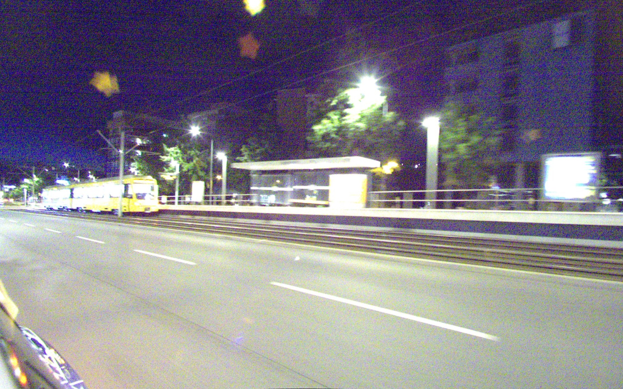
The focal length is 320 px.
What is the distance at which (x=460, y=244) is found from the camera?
1078 centimetres

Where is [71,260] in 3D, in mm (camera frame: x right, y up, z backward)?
(-5942, -1645, -8171)

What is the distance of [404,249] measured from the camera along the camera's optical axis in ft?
32.3

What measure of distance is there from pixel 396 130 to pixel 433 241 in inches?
862

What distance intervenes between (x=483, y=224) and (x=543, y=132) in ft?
90.5

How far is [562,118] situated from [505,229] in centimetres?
2793

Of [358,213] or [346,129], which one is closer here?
[358,213]

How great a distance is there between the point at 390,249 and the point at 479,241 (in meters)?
4.10

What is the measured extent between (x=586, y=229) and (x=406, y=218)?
6.05 meters

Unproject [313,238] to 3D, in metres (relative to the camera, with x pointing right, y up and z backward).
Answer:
(0.27, -1.66, -12.38)

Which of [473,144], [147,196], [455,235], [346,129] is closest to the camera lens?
[455,235]

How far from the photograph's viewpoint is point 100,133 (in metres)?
27.4

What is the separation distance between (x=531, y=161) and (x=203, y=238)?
1385 inches

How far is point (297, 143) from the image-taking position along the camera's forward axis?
206ft

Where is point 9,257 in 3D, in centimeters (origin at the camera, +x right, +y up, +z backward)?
(-799, -169, -872)

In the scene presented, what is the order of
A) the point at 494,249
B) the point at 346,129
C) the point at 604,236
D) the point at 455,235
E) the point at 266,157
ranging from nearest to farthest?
the point at 494,249 → the point at 604,236 → the point at 455,235 → the point at 346,129 → the point at 266,157

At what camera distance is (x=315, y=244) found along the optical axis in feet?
34.0

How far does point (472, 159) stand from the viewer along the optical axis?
2575cm

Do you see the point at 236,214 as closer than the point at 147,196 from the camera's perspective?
Yes

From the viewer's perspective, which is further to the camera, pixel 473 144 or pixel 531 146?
pixel 531 146

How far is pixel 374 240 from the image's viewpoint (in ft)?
35.0

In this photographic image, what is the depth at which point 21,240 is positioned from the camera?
12.9m

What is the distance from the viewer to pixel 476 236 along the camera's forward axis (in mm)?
13081
